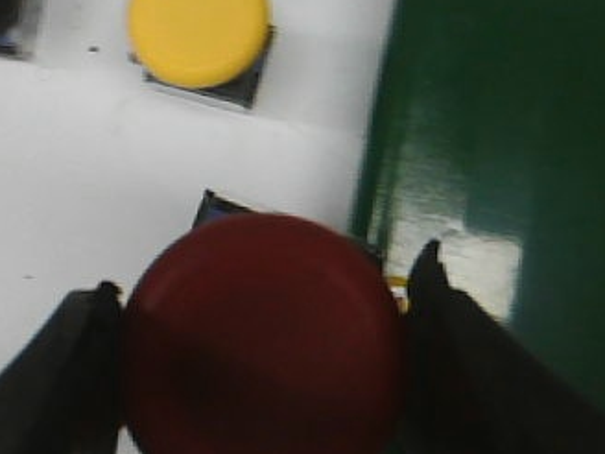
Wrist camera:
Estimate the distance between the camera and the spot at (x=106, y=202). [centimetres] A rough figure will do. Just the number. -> 31
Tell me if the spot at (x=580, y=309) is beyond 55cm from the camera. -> No
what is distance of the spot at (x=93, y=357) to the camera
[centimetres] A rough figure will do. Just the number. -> 11
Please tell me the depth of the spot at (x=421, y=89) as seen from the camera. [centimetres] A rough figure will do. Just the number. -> 24
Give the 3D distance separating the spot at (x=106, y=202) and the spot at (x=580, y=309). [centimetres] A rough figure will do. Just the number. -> 15
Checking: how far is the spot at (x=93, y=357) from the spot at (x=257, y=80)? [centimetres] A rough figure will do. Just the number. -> 19
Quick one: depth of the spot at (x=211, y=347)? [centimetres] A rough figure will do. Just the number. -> 12
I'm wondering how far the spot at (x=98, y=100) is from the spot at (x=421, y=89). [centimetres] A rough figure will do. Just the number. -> 12
